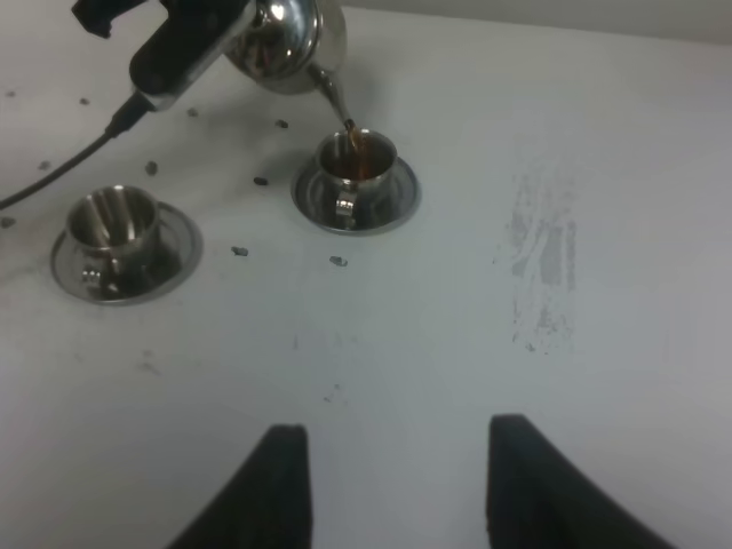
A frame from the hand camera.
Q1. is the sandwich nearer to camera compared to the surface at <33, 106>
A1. No sandwich visible.

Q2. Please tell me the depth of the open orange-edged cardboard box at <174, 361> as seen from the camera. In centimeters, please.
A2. Not visible.

Q3. Give the pixel coordinates of the shiny rounded steel teapot.
A3. <287, 39>

